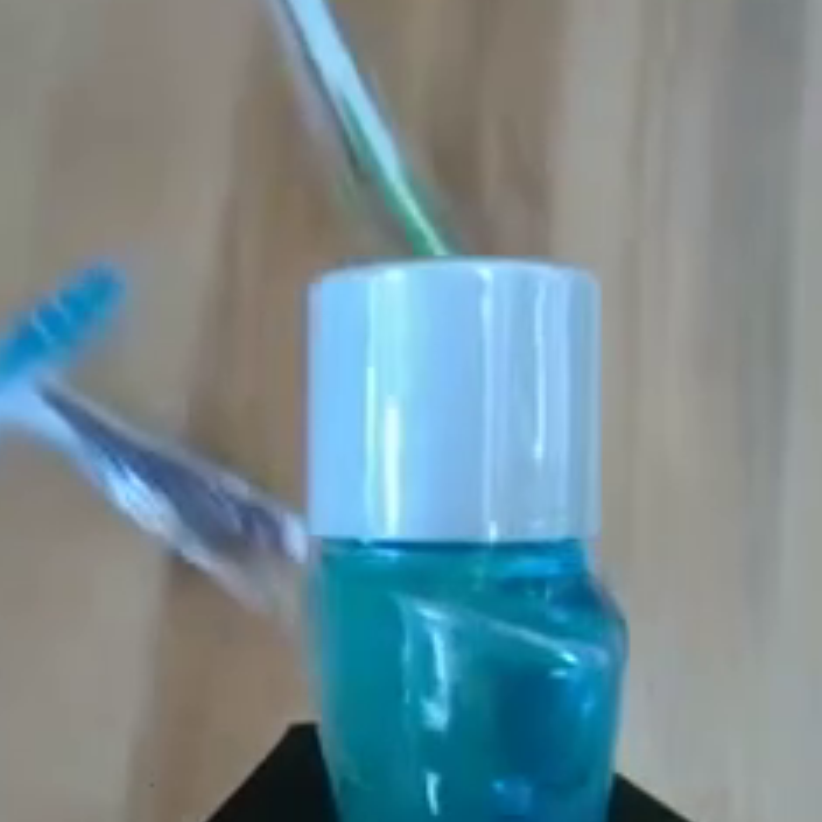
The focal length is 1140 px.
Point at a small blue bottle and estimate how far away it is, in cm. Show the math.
Position in the image: (466, 627)
Endpoints: (323, 732), (613, 732)
Apparent size = 613 - 323 = 290 px
Real size: about 2.1 cm
Distance = focal length * real size / apparent size = 1140 * 2.1 / 290 = 8.3 cm
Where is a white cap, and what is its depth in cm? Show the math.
Position in the image: (449, 344)
Endpoints: (309, 400), (596, 400)
Apparent size = 596 - 309 = 287 px
Real size: about 2.2 cm
Distance = focal length * real size / apparent size = 1140 * 2.2 / 287 = 8.7 cm
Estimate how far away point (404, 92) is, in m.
0.27
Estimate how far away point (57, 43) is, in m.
0.27
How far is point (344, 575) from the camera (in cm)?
8.1
